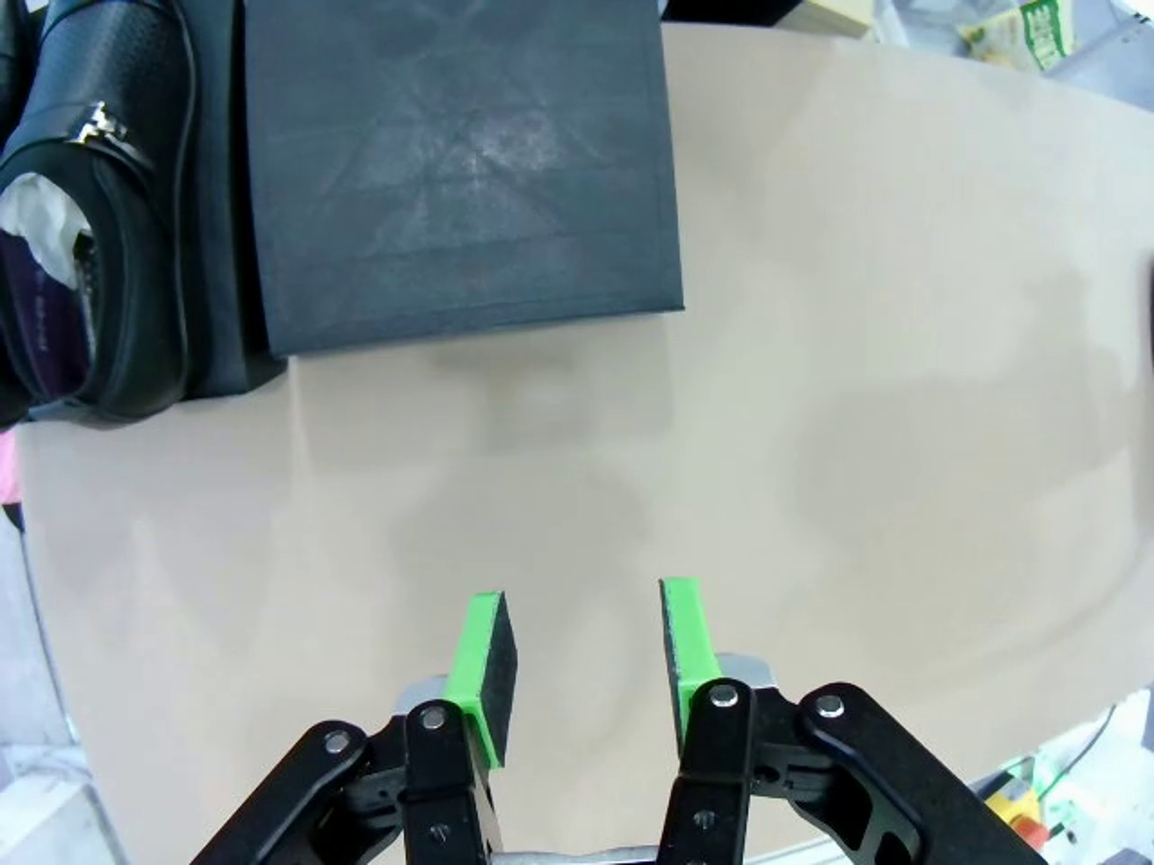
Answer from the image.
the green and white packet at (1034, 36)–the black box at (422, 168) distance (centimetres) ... 175.0
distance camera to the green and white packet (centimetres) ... 114.4
